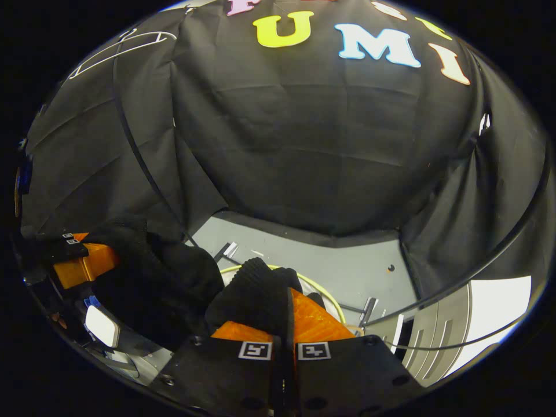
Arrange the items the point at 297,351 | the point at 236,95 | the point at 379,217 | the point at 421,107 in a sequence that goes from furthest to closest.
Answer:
the point at 379,217 → the point at 236,95 → the point at 421,107 → the point at 297,351

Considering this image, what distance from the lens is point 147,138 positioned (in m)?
0.690

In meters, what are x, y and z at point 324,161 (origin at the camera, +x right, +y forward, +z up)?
(0.198, 0.762, 0.230)

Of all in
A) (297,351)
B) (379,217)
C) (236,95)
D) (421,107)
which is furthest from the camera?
(379,217)

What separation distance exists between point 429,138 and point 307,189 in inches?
25.12

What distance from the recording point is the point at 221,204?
1.095m

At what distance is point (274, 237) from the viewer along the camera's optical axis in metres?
1.018

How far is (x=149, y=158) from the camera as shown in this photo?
734 millimetres

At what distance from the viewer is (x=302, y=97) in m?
0.613

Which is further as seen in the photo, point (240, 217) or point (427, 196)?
point (240, 217)

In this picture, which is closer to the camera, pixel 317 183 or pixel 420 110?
pixel 420 110

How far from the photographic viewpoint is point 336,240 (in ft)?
3.185

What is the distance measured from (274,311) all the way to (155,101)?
1.083m

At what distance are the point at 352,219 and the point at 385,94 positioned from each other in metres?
0.716

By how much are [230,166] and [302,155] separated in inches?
15.21

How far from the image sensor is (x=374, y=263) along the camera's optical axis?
32.82 inches

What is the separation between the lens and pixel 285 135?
739mm

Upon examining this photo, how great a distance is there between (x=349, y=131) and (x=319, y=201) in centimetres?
41.4

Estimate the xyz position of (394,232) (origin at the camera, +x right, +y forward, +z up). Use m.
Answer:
(0.711, 0.963, -0.163)

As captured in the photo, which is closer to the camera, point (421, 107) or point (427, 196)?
point (421, 107)

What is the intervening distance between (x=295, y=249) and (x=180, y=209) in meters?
0.731

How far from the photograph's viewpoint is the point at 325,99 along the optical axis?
592mm

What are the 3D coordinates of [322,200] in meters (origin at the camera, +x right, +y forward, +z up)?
(0.218, 0.896, 0.048)
